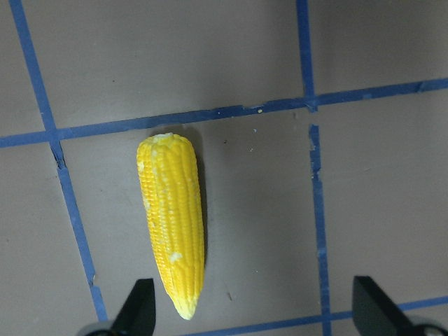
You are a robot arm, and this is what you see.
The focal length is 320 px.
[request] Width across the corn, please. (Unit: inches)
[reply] 1.9
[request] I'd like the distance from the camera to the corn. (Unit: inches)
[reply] 10.2
